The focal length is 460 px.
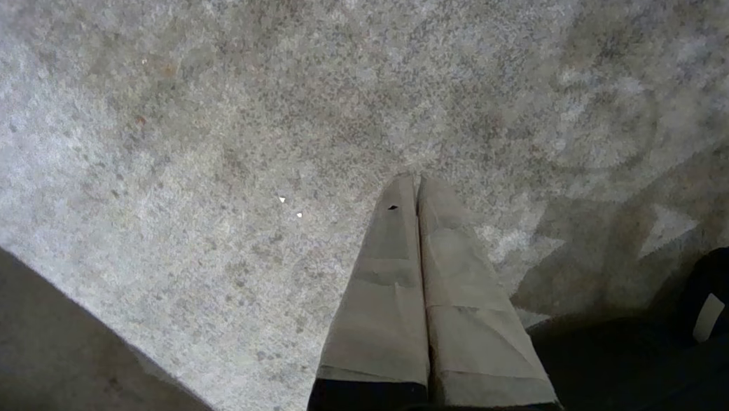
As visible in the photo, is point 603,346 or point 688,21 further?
point 603,346

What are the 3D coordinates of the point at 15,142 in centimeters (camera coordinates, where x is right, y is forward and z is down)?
(-34.8, 45.7, -6.3)

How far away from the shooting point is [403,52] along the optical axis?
0.400 meters

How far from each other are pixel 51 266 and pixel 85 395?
18.4cm

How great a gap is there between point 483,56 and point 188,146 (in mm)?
289

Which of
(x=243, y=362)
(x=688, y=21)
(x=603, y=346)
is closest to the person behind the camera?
(x=688, y=21)

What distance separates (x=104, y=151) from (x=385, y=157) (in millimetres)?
278

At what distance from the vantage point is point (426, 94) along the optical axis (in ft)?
1.351

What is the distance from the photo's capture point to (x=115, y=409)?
57.9 centimetres

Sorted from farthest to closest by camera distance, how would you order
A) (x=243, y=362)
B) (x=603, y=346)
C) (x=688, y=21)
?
1. (x=243, y=362)
2. (x=603, y=346)
3. (x=688, y=21)

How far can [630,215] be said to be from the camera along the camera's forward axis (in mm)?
439

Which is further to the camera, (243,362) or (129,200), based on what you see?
(243,362)

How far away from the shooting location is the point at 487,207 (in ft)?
1.468

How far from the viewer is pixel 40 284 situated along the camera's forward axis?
51.6cm

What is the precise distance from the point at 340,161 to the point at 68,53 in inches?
10.53

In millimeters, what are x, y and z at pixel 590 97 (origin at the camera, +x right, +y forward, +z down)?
(201, 400, -96)

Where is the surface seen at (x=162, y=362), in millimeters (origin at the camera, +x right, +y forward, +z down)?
(-243, 546, 189)

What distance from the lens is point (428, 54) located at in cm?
39.9

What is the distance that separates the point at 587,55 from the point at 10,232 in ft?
1.989

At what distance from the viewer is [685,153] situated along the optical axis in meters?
0.411

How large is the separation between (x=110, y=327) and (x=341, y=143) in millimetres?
354

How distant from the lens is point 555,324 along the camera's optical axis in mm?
493
